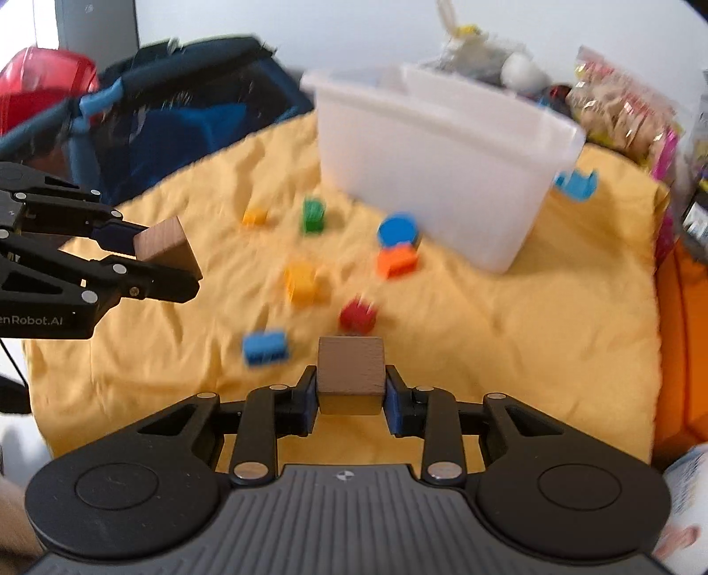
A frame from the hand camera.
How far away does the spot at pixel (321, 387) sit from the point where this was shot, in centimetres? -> The depth is 12.0 centimetres.
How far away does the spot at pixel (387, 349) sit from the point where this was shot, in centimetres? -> The depth is 24.2 centimetres.
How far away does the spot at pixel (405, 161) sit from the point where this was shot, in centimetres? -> The depth is 28.0 centimetres.
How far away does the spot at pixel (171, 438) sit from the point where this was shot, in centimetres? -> The depth is 6.1 centimetres.
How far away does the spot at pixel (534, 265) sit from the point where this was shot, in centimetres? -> The depth is 31.0 centimetres.
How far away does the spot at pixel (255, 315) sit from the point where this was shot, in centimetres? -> The depth is 25.6 centimetres.
